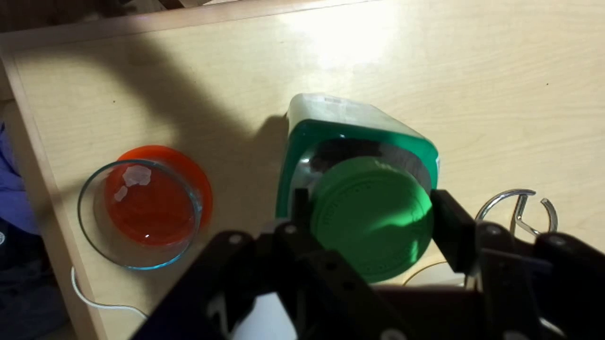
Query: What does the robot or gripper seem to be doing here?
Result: Gripping a container's lid
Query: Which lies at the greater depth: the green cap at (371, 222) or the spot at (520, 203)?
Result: spot at (520, 203)
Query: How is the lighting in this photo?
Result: A bright glare reflects off the table near the top, and strong shadows fall across the left side.
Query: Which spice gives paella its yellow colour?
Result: Saffron
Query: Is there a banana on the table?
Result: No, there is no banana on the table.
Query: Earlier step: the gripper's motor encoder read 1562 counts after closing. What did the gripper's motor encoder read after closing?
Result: It read 1562 counts.
